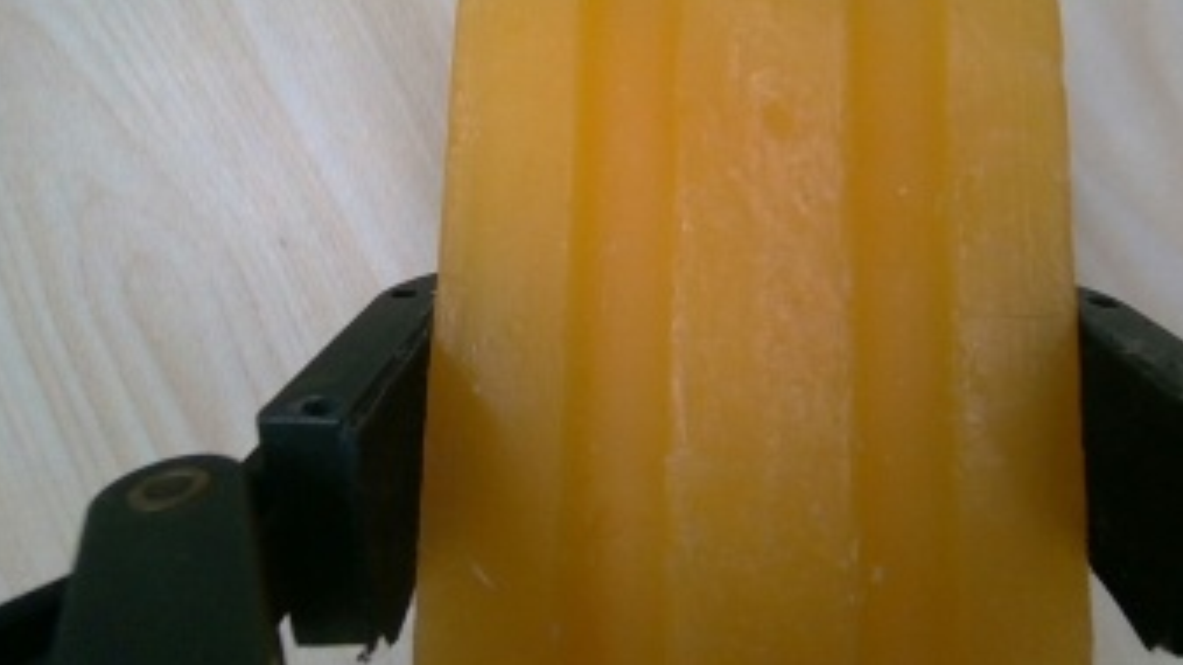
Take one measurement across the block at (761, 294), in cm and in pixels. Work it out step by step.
Real span ≈ 6.4 cm
Edges: (439, 294), (1072, 294)
Span in pixels = 1072 − 439 = 633 px
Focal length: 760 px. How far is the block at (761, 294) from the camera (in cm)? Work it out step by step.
Depth = focal length × real span / span in pixels = 760 × 6.4 / 633 = 7.7 cm
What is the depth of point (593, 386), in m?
0.074
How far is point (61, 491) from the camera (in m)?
0.131
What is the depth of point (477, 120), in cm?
7.8
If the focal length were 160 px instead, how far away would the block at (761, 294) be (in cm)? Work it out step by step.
Depth = focal length × real span / span in pixels = 160 × 6.4 / 633 = 1.6 cm
